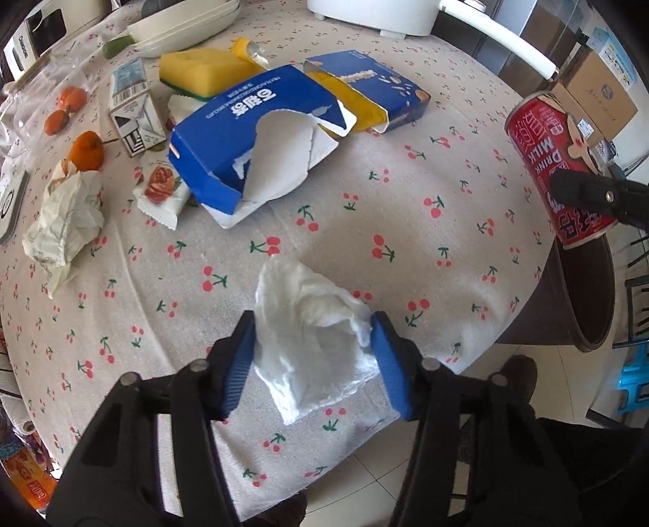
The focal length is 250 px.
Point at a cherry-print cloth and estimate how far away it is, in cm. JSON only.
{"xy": [426, 218], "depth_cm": 14.1}
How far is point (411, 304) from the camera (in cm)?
12.9
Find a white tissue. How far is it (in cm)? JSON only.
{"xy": [314, 357], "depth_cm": 9.7}
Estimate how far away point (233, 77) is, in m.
0.15
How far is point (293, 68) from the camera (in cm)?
13.2
